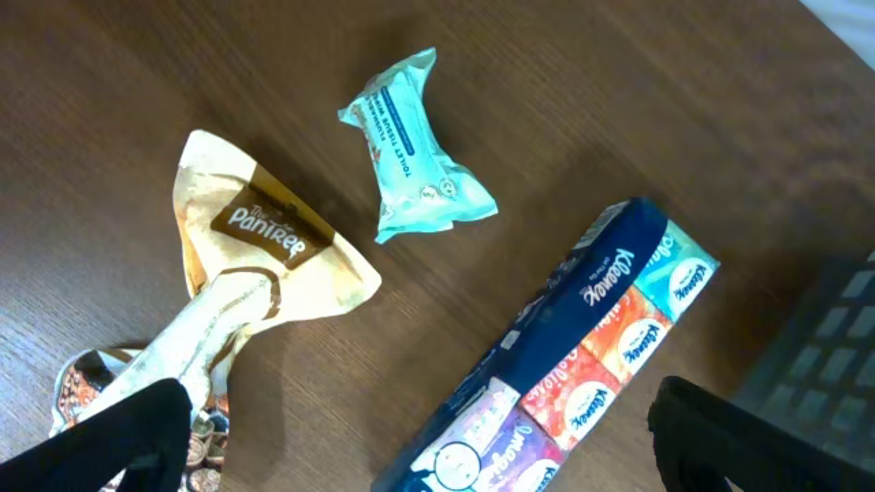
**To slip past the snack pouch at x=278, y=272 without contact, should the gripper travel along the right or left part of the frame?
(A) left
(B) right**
B

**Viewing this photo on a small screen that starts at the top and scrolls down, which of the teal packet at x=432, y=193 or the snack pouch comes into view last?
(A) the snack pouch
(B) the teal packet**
A

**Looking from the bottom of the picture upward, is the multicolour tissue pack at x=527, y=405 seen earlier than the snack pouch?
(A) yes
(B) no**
A

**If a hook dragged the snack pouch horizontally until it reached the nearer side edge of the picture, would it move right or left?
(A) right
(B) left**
B

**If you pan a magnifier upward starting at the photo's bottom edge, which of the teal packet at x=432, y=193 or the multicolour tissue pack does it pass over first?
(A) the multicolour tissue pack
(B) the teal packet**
A

